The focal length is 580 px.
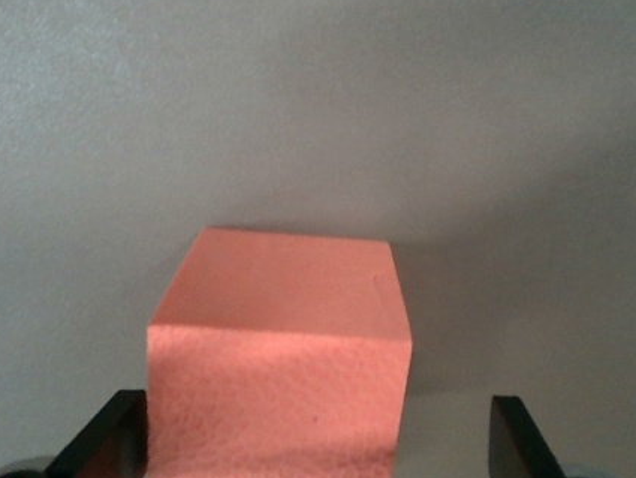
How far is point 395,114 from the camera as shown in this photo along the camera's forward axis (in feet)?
0.569

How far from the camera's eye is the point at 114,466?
136 mm

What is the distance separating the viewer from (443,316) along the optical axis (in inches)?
7.72

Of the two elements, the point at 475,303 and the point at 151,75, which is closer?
the point at 151,75

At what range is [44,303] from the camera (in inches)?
7.76

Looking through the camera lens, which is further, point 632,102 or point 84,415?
point 84,415

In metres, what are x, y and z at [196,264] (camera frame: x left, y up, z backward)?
(0.033, -0.007, -0.161)

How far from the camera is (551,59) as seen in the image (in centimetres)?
16.6

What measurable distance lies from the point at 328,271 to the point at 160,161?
0.063 meters

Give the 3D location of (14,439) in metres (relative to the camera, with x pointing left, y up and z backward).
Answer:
(0.107, -0.070, -0.215)

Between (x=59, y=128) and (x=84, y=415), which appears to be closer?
(x=59, y=128)

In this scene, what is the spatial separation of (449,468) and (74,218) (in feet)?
0.518

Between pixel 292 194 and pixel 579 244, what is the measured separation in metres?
0.096

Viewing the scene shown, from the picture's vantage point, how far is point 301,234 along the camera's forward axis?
187 mm

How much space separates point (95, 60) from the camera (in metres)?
0.170

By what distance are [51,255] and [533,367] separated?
166 mm

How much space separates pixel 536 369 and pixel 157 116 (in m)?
0.152

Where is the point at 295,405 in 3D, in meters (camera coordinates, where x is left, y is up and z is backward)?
(0.005, -0.038, -0.136)

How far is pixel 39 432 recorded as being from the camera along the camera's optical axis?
214 mm

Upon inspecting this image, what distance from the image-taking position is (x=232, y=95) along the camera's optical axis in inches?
6.80

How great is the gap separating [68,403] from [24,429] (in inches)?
0.76
